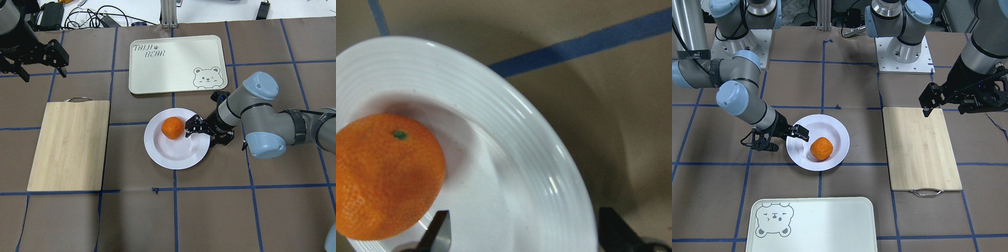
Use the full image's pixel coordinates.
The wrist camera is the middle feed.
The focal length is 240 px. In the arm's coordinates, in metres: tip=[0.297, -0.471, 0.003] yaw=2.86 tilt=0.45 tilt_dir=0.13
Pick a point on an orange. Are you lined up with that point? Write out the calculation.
Orange: pixel (385, 175)
Where the gripper would land: (522, 214)
Offset right in the picture ≈ -0.054 m
Offset up in the picture ≈ 0.044 m
Picture right, in the arm's axes = (cos(yaw), sin(yaw)) = (cos(2.86), sin(2.86)) = (-0.961, 0.278)
Picture up, in the arm's axes = (-sin(yaw), cos(yaw)) = (-0.278, -0.961)
Move = offset right · picture right + offset up · picture up = -0.054 · (-0.961, 0.278) + 0.044 · (-0.278, -0.961) = (0.040, -0.057) m
Target = tip + move = (0.297, -0.471) + (0.040, -0.057) = (0.337, -0.528) m
Distance to move = √(0.040² + (-0.057)²) = 0.070 m
Lined up (within 0.02 m)? 0.070 ≥ 0.02, so no
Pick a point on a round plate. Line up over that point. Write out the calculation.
Round plate: pixel (509, 115)
Where the gripper would land: (522, 214)
Offset right in the picture ≈ 0.002 m
Offset up in the picture ≈ 0.072 m
Picture right, in the arm's axes = (cos(yaw), sin(yaw)) = (cos(2.86), sin(2.86)) = (-0.961, 0.278)
Picture up, in the arm's axes = (-sin(yaw), cos(yaw)) = (-0.278, -0.961)
Move = offset right · picture right + offset up · picture up = 0.002 · (-0.961, 0.278) + 0.072 · (-0.278, -0.961) = (-0.022, -0.069) m
Target = tip + move = (0.297, -0.471) + (-0.022, -0.069) = (0.275, -0.540) m
Distance to move = √((-0.022)² + (-0.069)²) = 0.072 m
Lined up before the move (within 0.02 m)? 0.072 ≥ 0.02, so no
